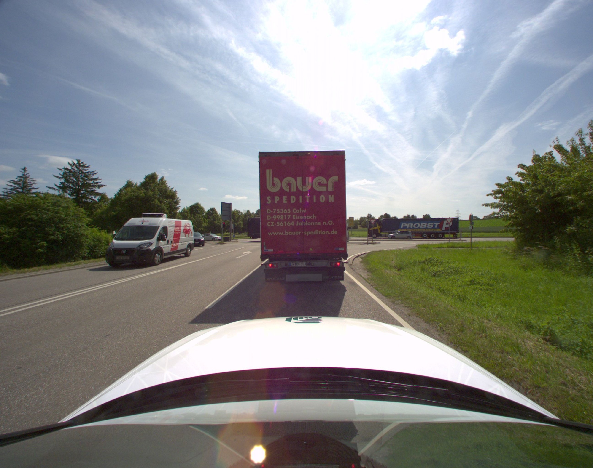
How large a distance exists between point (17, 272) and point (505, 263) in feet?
65.4

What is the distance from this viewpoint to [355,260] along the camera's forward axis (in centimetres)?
1234

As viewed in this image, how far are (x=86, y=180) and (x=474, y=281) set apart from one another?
69.2 m

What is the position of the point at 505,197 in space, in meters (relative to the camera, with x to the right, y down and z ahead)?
(10.10, -1.70, 10.93)

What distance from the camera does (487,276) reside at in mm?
7444

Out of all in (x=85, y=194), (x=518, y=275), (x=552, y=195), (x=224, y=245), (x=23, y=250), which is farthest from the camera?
(x=85, y=194)

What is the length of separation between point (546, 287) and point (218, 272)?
404 inches

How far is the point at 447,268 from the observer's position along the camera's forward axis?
925 centimetres

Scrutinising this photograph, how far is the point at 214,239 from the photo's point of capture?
131ft

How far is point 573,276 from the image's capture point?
679cm

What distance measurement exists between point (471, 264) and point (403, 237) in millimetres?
33098

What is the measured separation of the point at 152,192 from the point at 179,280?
1091 inches

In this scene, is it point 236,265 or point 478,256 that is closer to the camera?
point 236,265

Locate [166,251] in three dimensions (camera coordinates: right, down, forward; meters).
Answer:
(-7.14, 1.01, 11.83)

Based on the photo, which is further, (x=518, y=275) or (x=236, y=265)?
(x=236, y=265)

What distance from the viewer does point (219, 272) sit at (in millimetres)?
8895

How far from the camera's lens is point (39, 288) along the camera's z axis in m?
6.43

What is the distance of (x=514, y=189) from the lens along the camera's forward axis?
10.2m

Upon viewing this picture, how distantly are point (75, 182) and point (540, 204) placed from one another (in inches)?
2794

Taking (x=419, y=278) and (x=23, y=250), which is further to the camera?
(x=23, y=250)

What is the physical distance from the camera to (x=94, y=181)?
50.2 metres

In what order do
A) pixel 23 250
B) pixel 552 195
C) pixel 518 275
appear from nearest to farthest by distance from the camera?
1. pixel 518 275
2. pixel 552 195
3. pixel 23 250

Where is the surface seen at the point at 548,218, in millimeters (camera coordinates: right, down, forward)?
(11261, -647, 10071)
